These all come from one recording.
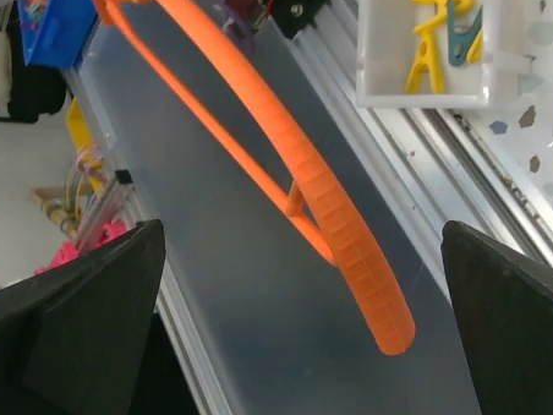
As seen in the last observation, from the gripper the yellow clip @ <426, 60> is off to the right.
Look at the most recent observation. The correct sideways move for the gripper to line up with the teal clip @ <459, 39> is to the right.
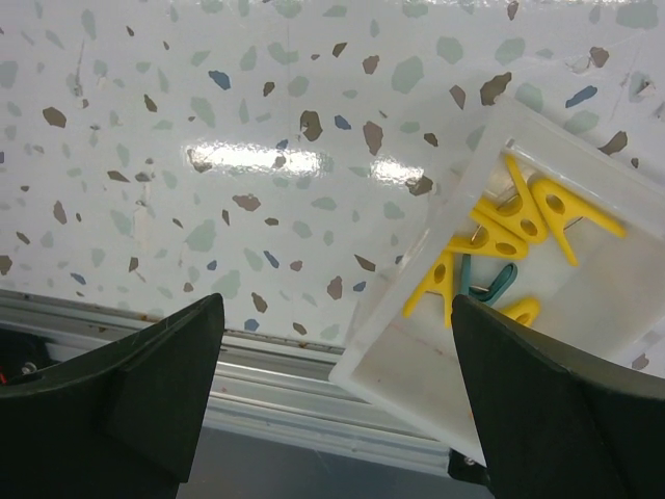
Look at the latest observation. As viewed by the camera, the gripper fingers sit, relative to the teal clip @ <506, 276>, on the left.
